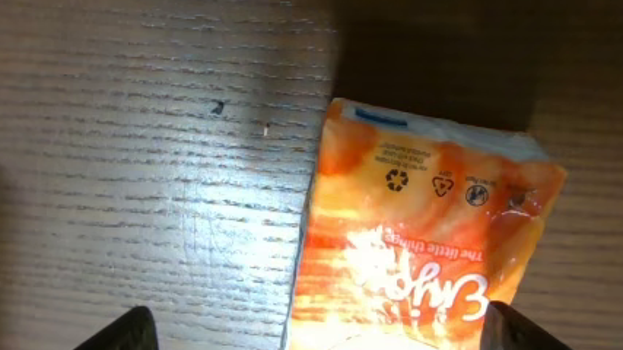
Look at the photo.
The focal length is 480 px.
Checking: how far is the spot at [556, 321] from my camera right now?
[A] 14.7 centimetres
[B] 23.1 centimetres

A

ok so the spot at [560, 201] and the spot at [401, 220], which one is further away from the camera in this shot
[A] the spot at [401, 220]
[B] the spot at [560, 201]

B

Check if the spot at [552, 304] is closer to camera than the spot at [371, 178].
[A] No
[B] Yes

A

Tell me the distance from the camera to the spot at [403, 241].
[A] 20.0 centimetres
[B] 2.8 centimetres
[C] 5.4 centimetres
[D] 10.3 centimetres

D

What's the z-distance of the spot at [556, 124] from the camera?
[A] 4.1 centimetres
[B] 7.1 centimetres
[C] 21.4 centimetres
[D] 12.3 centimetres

D

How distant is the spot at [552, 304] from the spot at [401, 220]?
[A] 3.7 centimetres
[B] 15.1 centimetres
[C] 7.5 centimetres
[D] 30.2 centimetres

C

